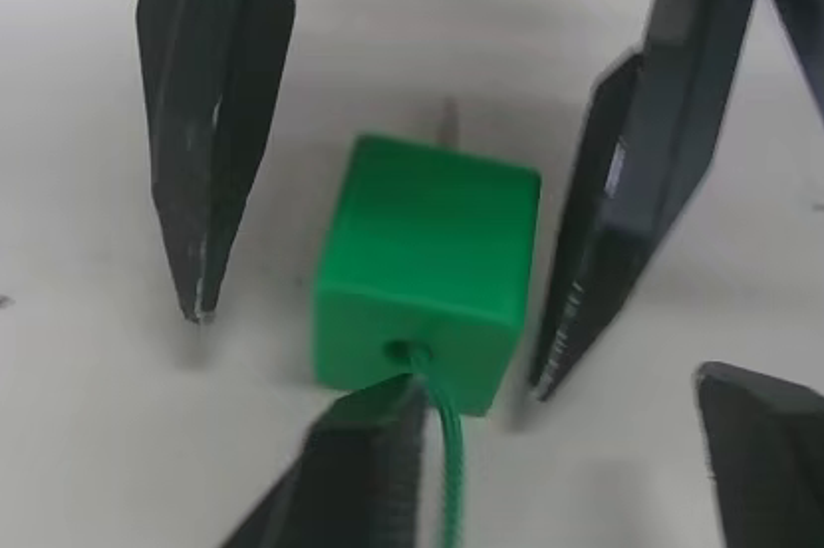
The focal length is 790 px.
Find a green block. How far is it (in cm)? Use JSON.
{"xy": [433, 231], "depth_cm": 10.9}
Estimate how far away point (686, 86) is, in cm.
10.3
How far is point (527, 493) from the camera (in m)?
0.115
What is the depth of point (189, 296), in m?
0.105
